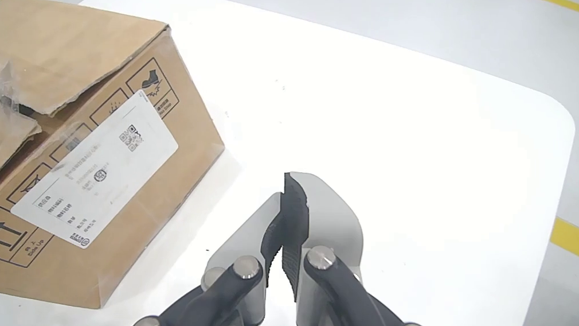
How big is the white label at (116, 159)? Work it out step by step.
Physical size ≈ 12.9 cm
Endpoints: (46, 230), (159, 116)
Size in pixels = √((159 - 46)² + (230 - 116)²) = 161 px
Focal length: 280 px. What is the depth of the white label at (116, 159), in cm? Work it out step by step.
Depth = focal length · physical size / size in pixels = 280 · 12.9 / 161 = 22.4 cm
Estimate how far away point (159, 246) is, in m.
0.317
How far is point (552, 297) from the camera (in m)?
0.752
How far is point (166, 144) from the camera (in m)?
0.274
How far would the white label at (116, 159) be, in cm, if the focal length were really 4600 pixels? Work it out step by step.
Depth = focal length · physical size / size in pixels = 4600 · 12.9 / 161 = 368.6 cm
